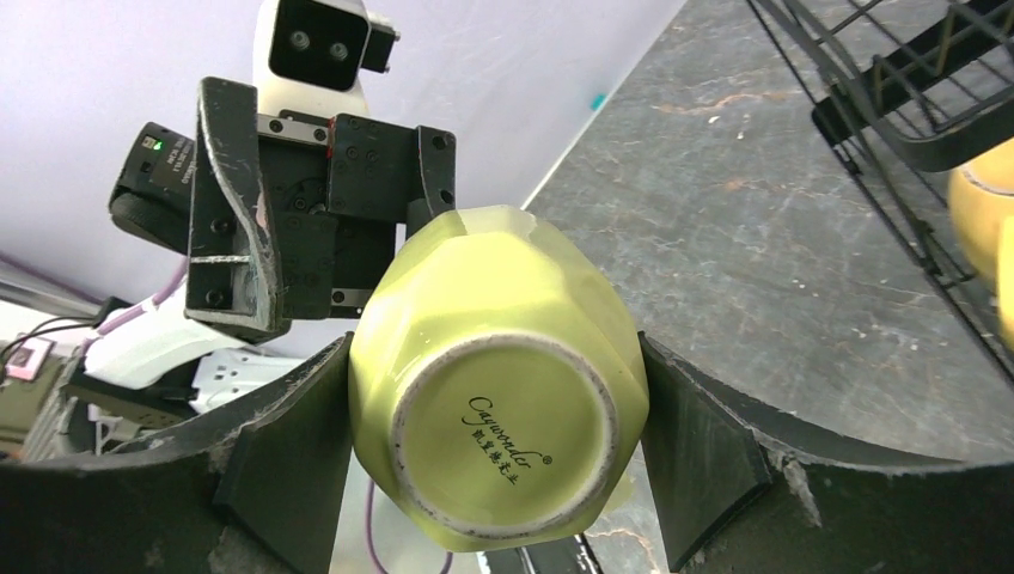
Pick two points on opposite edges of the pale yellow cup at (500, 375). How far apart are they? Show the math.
Actual span ≈ 6.6 cm
Edges: (350, 396), (641, 357)
Span in the image = √((641 − 350)² + (396 − 357)²) = 294 px
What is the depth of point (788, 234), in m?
0.44
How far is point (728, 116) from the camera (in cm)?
54.3
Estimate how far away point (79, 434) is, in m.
0.64
